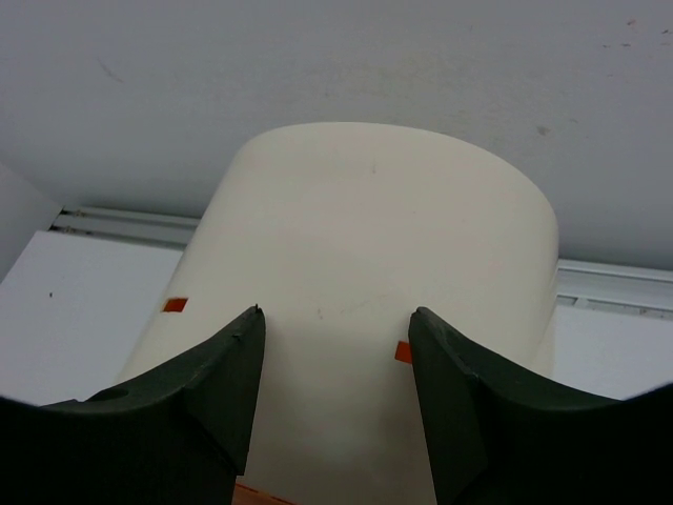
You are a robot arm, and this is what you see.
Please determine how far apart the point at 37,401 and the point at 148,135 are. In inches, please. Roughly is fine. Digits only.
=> 13
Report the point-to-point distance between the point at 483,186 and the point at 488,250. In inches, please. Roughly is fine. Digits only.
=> 1
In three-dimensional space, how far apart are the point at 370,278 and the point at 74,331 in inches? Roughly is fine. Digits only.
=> 20
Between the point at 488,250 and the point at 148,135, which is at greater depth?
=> point at 148,135
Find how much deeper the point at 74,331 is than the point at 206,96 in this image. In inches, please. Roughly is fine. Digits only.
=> 5
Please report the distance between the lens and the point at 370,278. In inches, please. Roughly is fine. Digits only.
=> 6
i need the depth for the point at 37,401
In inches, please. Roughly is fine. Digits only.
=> 18
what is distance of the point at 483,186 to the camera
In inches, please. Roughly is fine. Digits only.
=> 7
